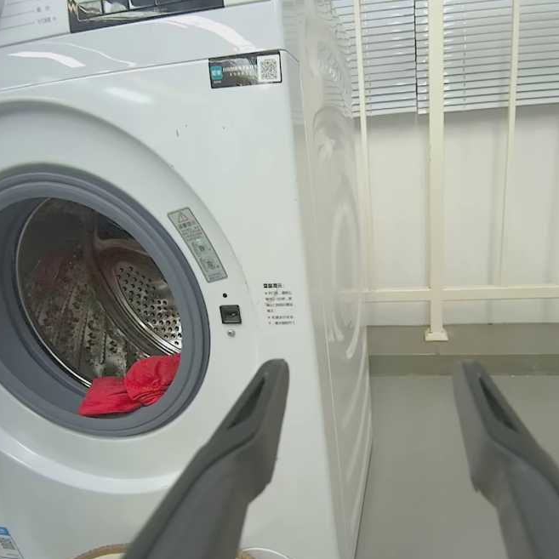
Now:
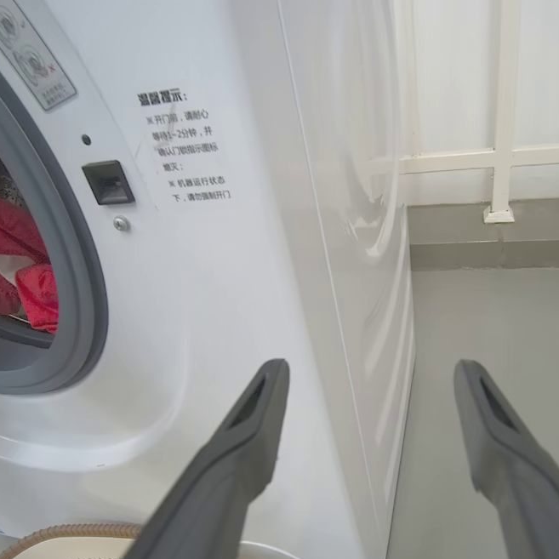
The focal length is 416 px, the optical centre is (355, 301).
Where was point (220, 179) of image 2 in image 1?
[291, 316]
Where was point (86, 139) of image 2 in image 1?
[224, 295]
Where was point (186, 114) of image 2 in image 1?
[282, 292]
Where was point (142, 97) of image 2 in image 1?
[265, 284]
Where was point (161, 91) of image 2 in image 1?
[273, 283]
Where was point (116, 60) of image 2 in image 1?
[257, 271]
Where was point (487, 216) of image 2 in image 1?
[427, 335]
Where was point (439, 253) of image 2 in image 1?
[391, 363]
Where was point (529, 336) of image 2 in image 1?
[459, 426]
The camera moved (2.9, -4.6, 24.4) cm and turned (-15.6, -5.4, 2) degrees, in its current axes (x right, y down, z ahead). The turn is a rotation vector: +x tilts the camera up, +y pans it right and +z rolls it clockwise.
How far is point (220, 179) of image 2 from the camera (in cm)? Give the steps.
Match in image 1: (291, 316)
Lens distortion: small
With the camera's turn undone = (291, 316) rotated by (15.6, 5.4, -2) degrees = (328, 203)
Disparity in x = 328 - 220 = 108 px
Pixels from centre = 328 - 355 = -27 px
Depth = (focal length × move right - pixels from centre × move ahead) / disparity = (416 × 2.9 - (-27) × 24.4) / 108 = (1206.4 - (-658.8)) / 108 = 1865.2 / 108 = 17.3 cm
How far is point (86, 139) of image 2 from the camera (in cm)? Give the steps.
Match in image 1: (224, 295)
Lens distortion: small
With the camera's turn undone = (224, 295) rotated by (15.6, 5.4, -2) degrees = (260, 184)
Disparity in x = 260 - 86 = 174 px
Pixels from centre = 260 - 355 = -95 px
Depth = (focal length × move right - pixels from centre × move ahead) / disparity = (416 × 2.9 - (-95) × 24.4) / 174 = (1206.4 - (-2318)) / 174 = 3524.4 / 174 = 20.3 cm
